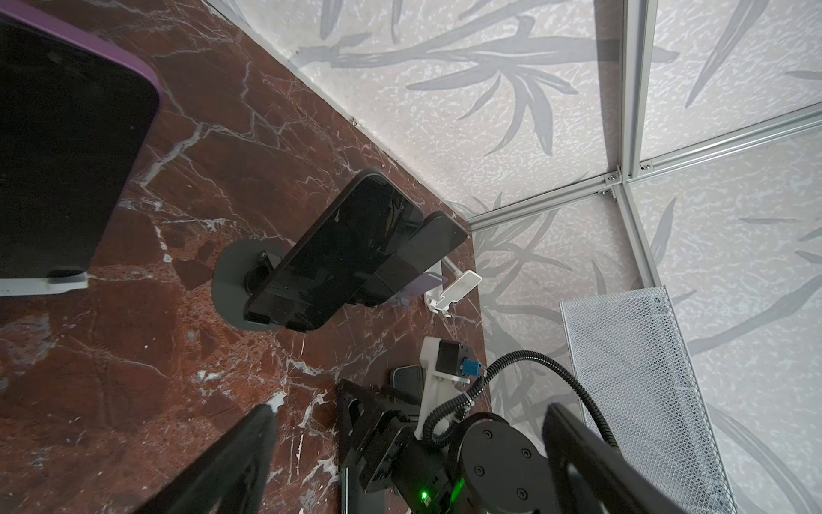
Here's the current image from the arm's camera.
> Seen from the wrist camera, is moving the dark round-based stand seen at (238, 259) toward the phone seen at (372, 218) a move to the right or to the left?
right
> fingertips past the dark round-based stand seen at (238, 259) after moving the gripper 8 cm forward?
no
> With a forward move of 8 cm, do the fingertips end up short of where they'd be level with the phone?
yes
